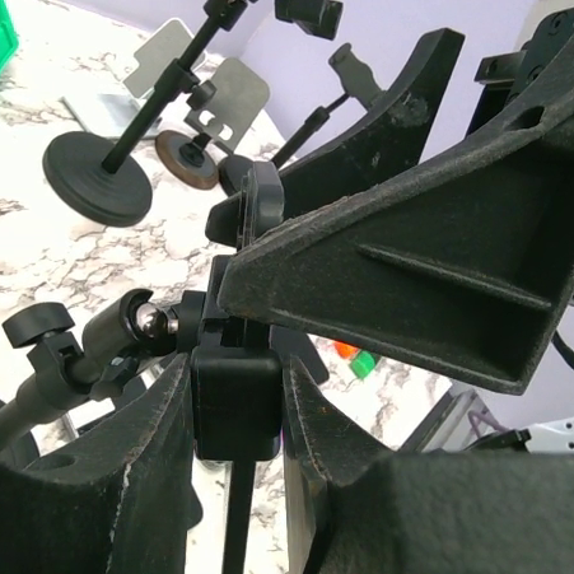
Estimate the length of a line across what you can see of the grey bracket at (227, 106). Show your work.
Actual size ≈ 8.9 cm
Edges: (209, 135), (251, 71)
Apparent size = √((251 − 209)² + (135 − 71)²) = 77 px
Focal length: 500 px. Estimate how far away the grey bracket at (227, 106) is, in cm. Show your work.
Distance from the camera = focal length × actual size ÷ apparent size = 500 × 8.9 ÷ 77 = 57.8 cm
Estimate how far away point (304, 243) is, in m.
0.12
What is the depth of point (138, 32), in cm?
74.6
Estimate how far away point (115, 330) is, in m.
0.17
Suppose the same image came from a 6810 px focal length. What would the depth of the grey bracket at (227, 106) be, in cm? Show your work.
Distance from the camera = focal length × actual size ÷ apparent size = 6810 × 8.9 ÷ 77 = 787.1 cm
